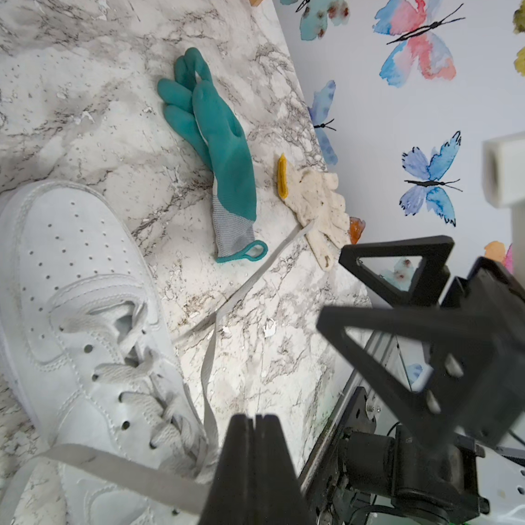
Q1. The teal-green glove at pixel x=215, y=128 relative to the end effector axis, up/down, as seen from the wrist camera? In inches, please.
A1. 2.1in up.

Q2. Distance between end-effector fingertips and the beige knit glove at pixel x=320, y=211? In inches, please.
A2. 17.1in.

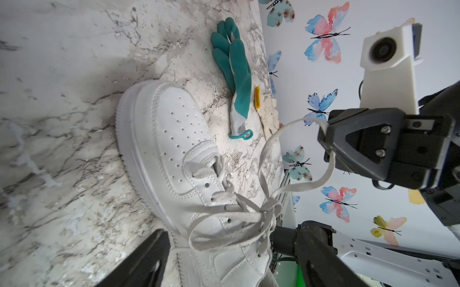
Q3. The laced shoe at pixel x=169, y=139 relative to the end effector axis, up/down, as seen from the wrist camera? In inches, please.
A3. 1.3in up.

